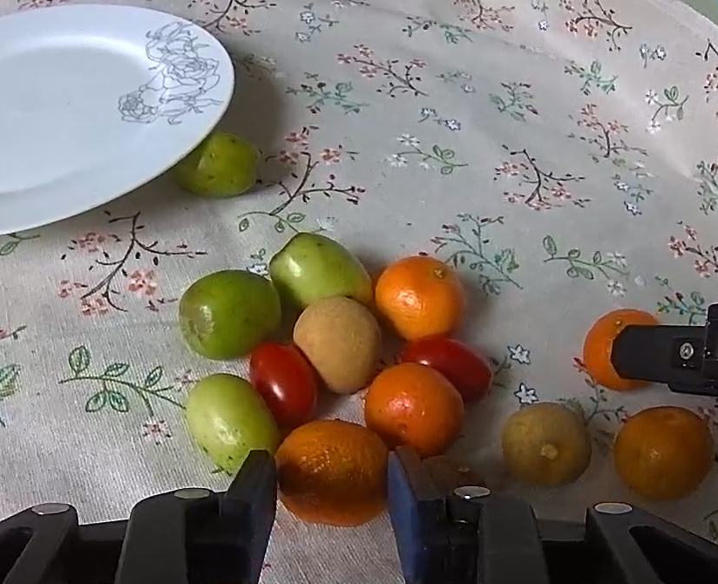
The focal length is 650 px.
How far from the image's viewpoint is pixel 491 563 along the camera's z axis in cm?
8.1

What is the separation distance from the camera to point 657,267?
30.1cm

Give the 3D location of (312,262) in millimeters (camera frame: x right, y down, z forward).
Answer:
(-16, -10, 222)

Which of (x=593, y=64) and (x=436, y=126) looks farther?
(x=593, y=64)

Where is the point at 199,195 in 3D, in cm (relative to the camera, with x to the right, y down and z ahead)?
(-6.8, -4.2, 27.2)

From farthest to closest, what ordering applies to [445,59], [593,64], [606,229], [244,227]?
[593,64] → [445,59] → [606,229] → [244,227]

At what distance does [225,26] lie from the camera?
1.232 feet

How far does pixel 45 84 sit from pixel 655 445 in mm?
322

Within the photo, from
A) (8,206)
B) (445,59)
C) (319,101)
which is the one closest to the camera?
(8,206)

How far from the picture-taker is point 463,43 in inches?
16.17

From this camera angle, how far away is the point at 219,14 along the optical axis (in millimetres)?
379

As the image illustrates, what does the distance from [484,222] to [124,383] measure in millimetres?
170

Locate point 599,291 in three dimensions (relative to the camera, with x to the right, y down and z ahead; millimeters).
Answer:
(108, -1, 278)

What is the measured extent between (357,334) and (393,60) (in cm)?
23.6

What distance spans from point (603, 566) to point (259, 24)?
37.6cm

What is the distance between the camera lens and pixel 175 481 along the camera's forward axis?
0.593ft

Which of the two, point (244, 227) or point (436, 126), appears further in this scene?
point (436, 126)

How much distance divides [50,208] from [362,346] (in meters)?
0.126

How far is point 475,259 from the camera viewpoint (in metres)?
0.275

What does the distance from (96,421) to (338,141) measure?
0.186m

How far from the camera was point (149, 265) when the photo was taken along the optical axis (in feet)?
0.773

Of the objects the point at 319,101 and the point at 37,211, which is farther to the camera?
the point at 319,101

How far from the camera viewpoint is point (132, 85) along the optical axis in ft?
0.985
